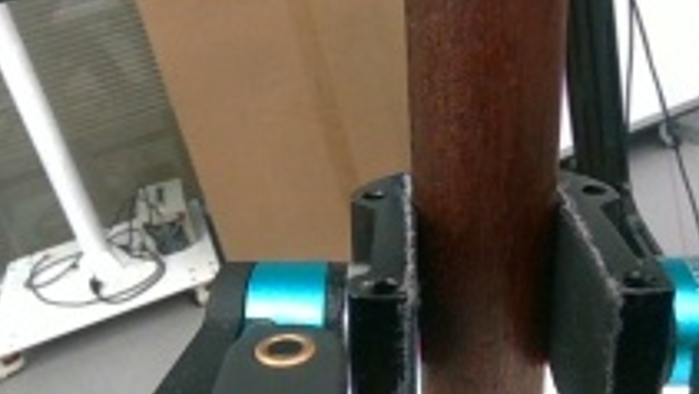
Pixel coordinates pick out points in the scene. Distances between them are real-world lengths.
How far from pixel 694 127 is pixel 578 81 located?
137.1 cm

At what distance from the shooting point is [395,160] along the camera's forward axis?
207.7cm

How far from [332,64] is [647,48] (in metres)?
0.986

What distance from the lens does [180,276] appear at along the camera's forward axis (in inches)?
87.30

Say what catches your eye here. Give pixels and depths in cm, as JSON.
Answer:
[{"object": "dark wooden handle", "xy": [485, 144], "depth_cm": 9.0}]

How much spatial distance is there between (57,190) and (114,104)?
1.525 feet

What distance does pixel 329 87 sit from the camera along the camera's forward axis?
6.437ft

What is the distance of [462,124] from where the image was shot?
9.0 cm

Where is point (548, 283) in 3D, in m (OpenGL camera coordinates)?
(0.029, -0.013, -0.102)

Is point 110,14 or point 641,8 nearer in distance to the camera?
point 641,8

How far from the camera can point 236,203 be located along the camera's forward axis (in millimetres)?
2054

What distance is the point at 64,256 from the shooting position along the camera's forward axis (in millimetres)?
2565

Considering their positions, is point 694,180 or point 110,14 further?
point 110,14

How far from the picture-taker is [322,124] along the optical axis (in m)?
1.994

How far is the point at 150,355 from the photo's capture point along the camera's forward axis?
1.984m

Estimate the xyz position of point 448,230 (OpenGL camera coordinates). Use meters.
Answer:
(0.013, -0.004, -0.096)

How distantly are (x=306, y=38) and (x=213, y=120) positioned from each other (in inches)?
13.03
